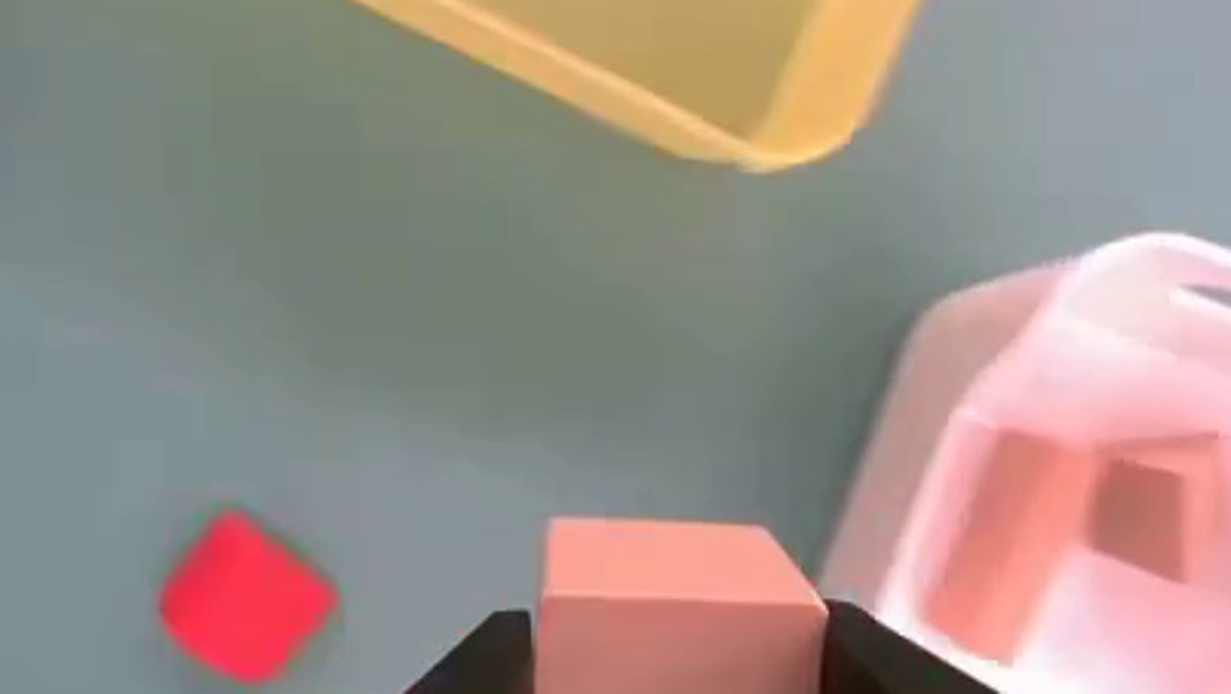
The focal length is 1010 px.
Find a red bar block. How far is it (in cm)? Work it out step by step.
Pixel: (247, 603)
Endpoints: (186, 557), (294, 648)
Apparent span = √((294 - 186)² + (648 - 557)²) = 141 px
Actual span ≈ 3.8 cm
Depth = focal length · actual span / apparent span = 1010 · 3.8 / 141 = 27.2 cm
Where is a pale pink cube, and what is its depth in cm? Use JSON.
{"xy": [683, 609], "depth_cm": 10.2}
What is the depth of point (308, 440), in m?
0.275
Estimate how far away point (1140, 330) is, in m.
0.271
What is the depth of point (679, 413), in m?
0.283
